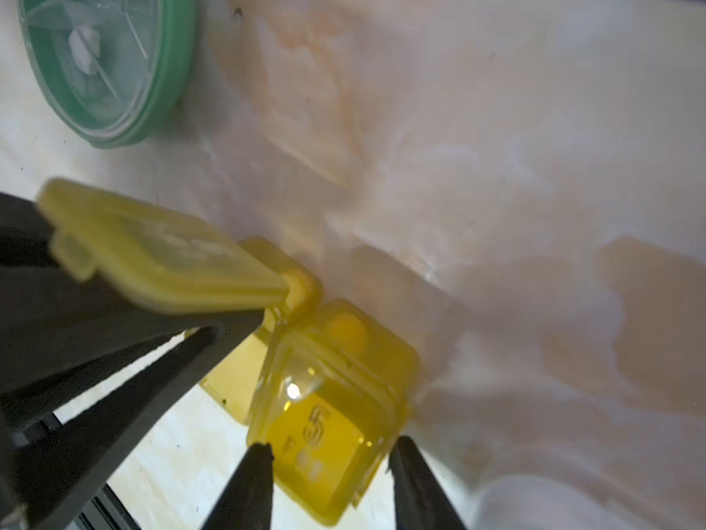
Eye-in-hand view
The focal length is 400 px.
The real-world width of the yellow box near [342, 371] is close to 3.5 cm.
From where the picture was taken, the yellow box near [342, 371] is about 9.1 cm away.
